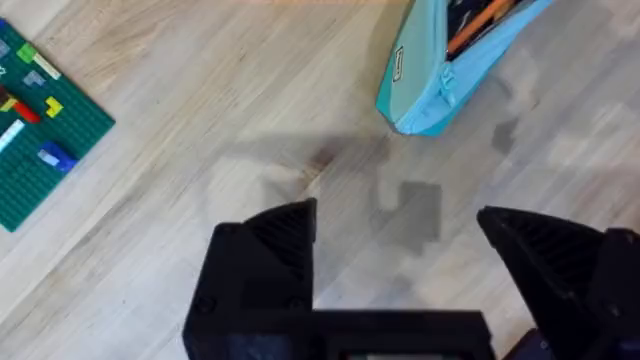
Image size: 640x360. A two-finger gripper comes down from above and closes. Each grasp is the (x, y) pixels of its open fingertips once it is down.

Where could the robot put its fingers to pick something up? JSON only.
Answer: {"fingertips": [[43, 170], [71, 141]]}

